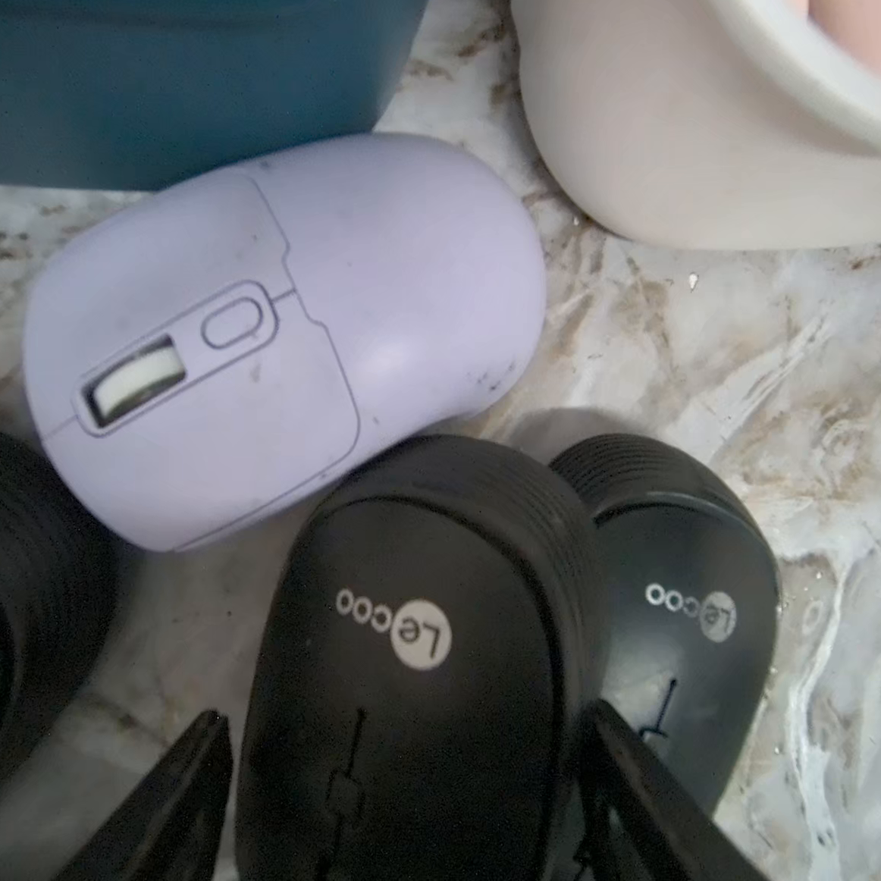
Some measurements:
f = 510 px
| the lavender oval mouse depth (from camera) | 8.3cm |
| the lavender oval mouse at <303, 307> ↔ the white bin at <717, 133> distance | 7.4cm |
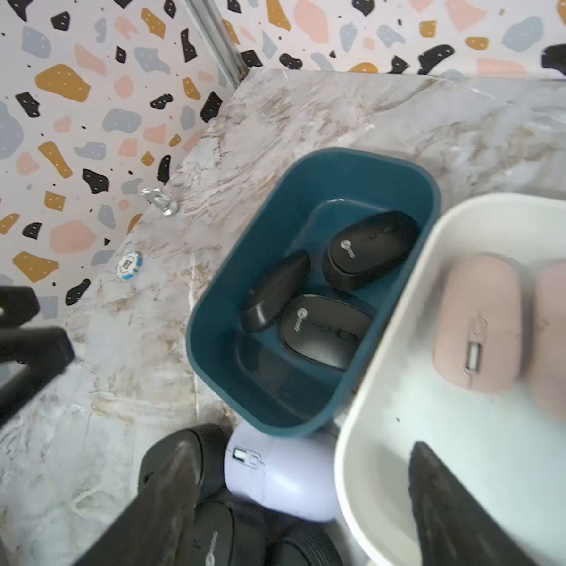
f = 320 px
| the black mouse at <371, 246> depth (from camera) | 30.1cm |
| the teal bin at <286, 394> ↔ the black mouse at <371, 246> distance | 15.2cm |
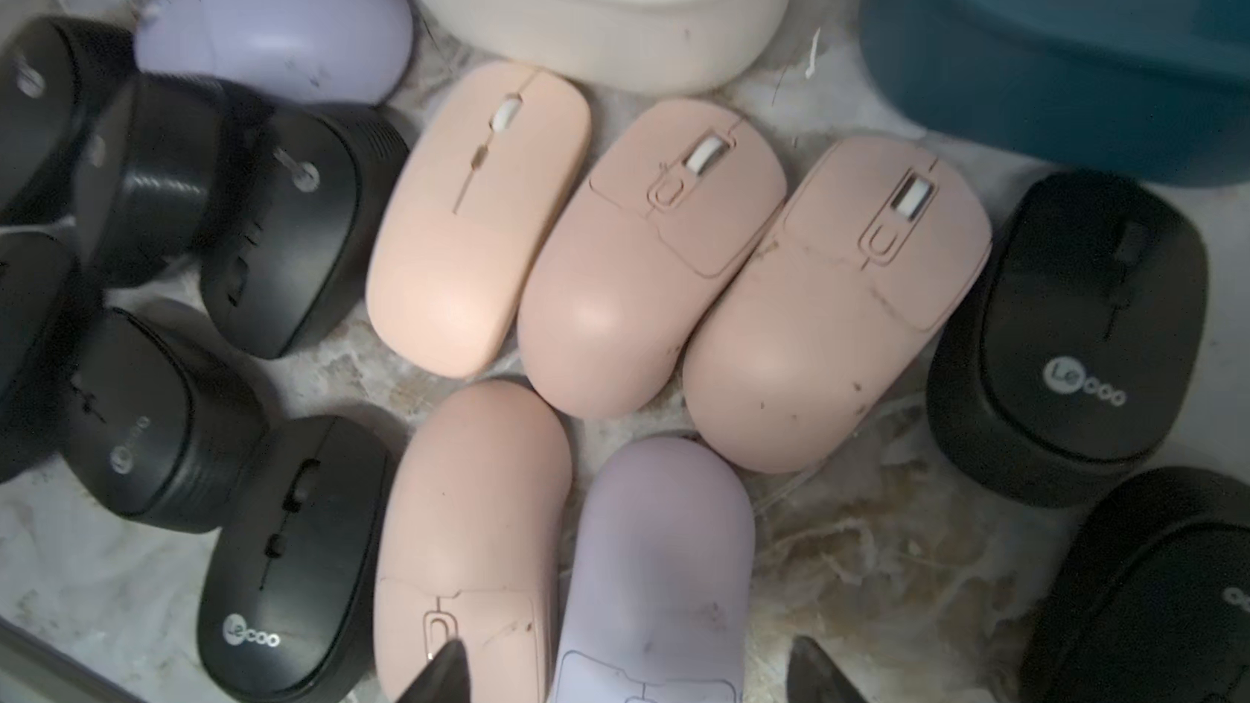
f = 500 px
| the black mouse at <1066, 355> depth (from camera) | 13.8cm |
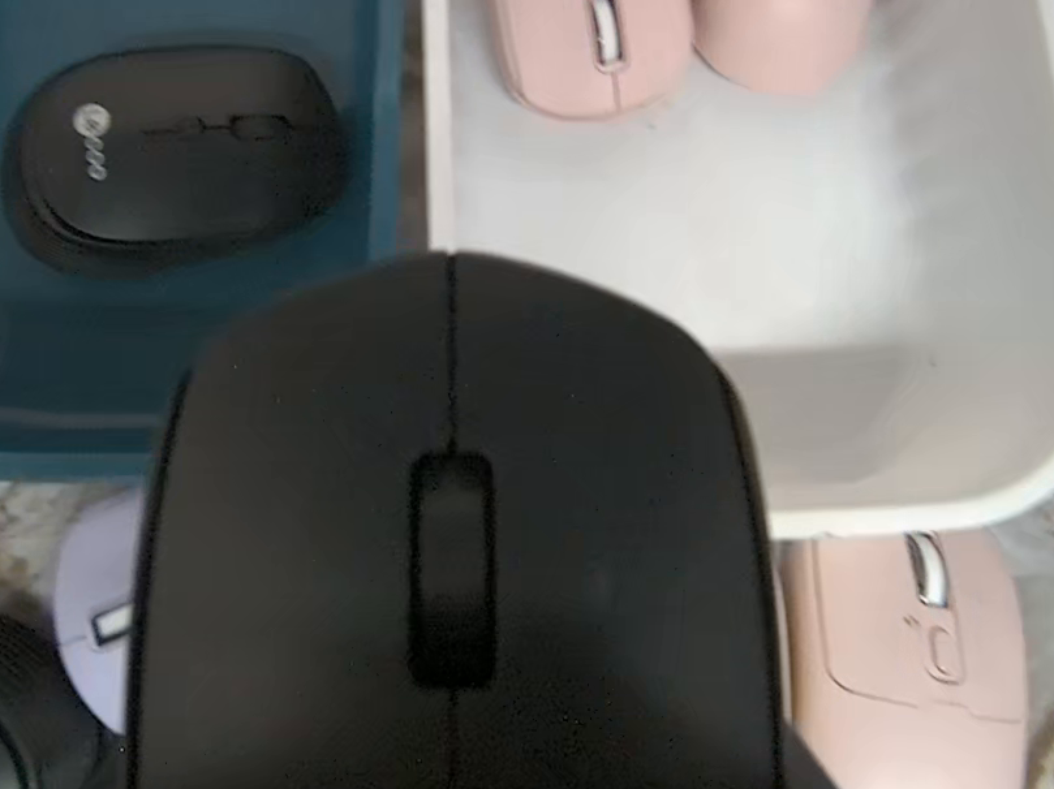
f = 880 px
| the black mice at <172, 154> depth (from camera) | 23.8cm |
